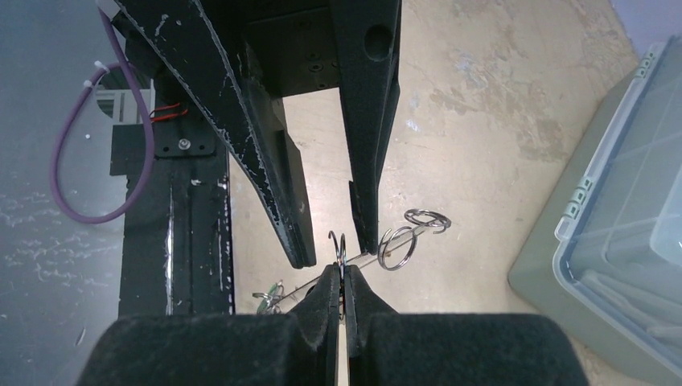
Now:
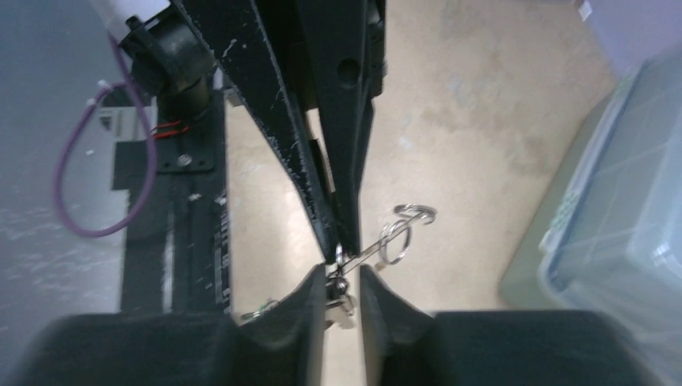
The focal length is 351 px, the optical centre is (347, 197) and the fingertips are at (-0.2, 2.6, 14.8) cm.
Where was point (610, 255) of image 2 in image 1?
[628, 246]
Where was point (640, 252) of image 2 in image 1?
[662, 244]
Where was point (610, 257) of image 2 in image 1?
[628, 248]
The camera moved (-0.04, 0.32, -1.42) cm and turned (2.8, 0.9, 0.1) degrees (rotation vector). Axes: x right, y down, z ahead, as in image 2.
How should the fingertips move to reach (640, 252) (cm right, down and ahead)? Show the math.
In image 1: (662, 244)
Lens distortion: small
Without the rotation = (662, 244) rotated by (-2.8, -0.9, -0.1) degrees = (655, 260)
Shift in x = 655 − 640 = 15 px
Pixels from centre = 655 − 347 = 308 px
Depth = (focal length × move right − pixels from centre × move ahead) ÷ shift = (351 × (-0.04) − 308 × (-1.42)) ÷ 15 = (-14.04 − (-437.36)) ÷ 15 = 423.32 ÷ 15 = 28.2 cm
Right of the camera ≈ 23.9 cm
Down from the camera ≈ 4.5 cm
Offset = (right, down, depth) − fingertips = (23.9, 4.5, 28.2) − (-0.2, 2.6, 14.8) = (24.1, 1.9, 13.4) cm
If I closed now, would that point be between the fingertips? no
